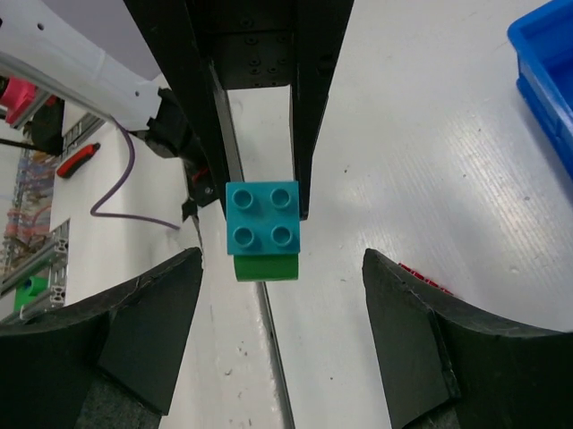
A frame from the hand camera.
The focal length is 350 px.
how far do the fingers have to go forward to get to the blue tray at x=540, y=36 0.25 metres
How far is the green brick at x=267, y=267 from where the fingertips are? 0.02 metres
Side offset from my fingertips to the blue tray? right by 0.23 metres
